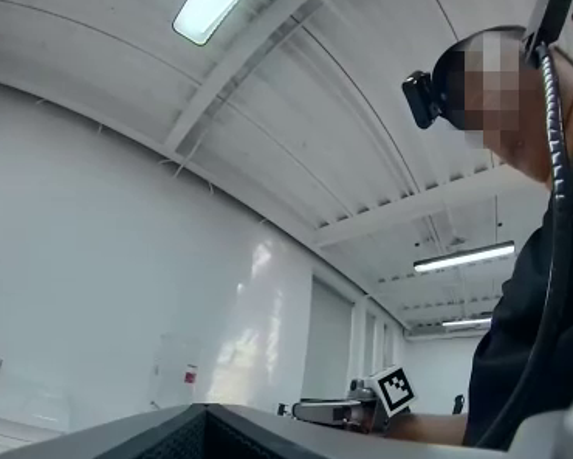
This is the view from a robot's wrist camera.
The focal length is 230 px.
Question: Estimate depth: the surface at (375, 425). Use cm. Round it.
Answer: ~31 cm

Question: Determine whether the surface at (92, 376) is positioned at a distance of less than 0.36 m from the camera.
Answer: no

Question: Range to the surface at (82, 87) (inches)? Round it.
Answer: ~51 in

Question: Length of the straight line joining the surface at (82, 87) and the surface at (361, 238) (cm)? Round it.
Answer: ~322 cm

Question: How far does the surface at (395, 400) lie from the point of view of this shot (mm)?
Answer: ~326 mm

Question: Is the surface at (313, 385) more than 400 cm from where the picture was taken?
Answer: no

